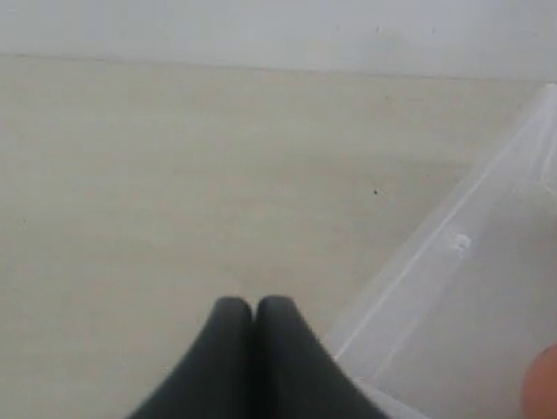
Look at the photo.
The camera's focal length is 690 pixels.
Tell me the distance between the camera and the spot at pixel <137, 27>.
63 cm
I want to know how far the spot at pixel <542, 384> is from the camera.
32 cm
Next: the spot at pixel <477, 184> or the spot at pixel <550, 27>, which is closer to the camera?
the spot at pixel <477, 184>
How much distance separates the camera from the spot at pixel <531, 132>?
47 cm
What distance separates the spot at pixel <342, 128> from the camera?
56 cm
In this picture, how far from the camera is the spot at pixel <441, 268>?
39 cm
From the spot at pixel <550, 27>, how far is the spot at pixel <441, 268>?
35 cm
